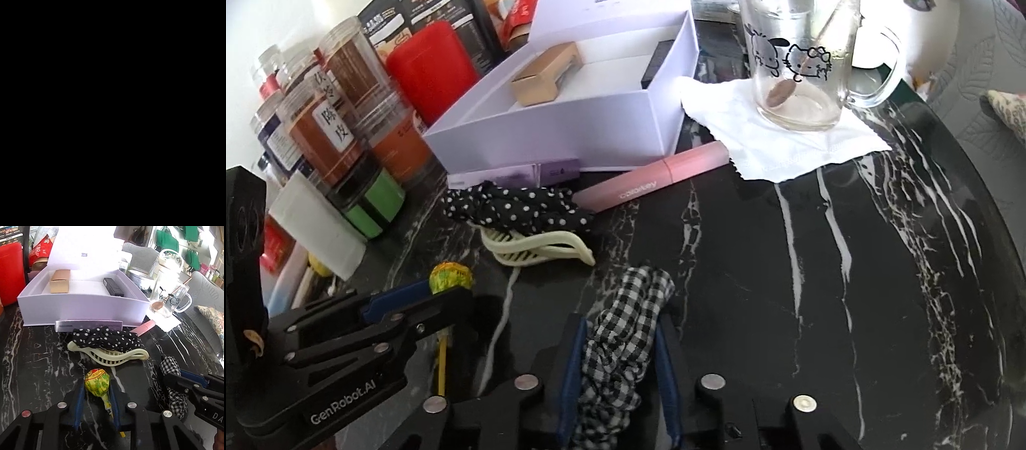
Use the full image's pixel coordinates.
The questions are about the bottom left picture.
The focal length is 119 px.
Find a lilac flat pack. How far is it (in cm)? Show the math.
Position in the image: (88, 326)
Opposite edges: (54, 326), (122, 325)
Size in pixels = sqrt((122 - 54)^2 + (326 - 325)^2) = 68 px
Real size ≈ 9.0 cm
Depth = focal length * real size / size in pixels = 119 * 9.0 / 68 = 15.8 cm
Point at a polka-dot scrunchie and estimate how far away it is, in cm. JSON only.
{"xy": [106, 337], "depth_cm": 12.9}
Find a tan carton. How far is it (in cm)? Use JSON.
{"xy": [60, 281], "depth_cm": 23.1}
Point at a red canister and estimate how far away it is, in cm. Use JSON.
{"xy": [5, 276], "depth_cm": 16.0}
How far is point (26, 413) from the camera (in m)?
0.066
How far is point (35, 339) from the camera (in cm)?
17.0
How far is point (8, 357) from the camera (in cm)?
14.3
